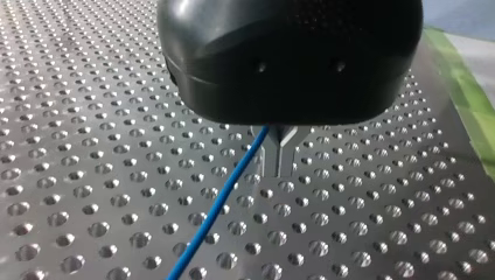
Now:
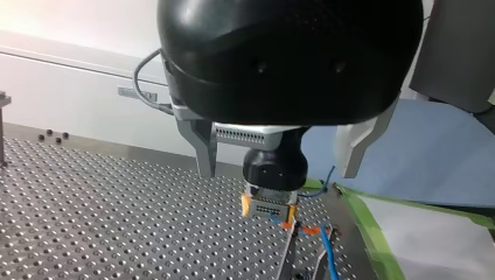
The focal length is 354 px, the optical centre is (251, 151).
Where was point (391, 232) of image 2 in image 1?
[471, 54]
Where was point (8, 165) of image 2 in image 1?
out of view
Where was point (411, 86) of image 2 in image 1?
out of view
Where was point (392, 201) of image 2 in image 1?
[481, 39]
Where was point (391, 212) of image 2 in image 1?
[477, 44]
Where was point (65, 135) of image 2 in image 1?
out of view
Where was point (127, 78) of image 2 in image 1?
out of view
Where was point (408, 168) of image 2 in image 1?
out of view
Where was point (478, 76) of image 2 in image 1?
out of view
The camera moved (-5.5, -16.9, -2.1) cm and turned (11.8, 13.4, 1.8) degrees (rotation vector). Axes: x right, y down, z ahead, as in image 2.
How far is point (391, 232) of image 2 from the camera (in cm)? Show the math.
In image 1: (471, 54)
Lens distortion: small
With the camera's turn undone = (471, 54) rotated by (-11.8, -13.4, -1.8) degrees = (362, 131)
Disparity in y = 131 - 232 = -101 px
Pixels from centre = 131 - 151 = -20 px
Depth = (focal length * move down - pixels from centre * move ahead) / disparity = (354 * (-16.9) - (-20) * (-2.1)) / (-101) = (-5982.6 - 42) / (-101) = -6024.6 / (-101) = 59.6 cm
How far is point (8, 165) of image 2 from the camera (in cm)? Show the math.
In image 1: out of view, so can't triangulate
Estimated depth ~ 53.2 cm
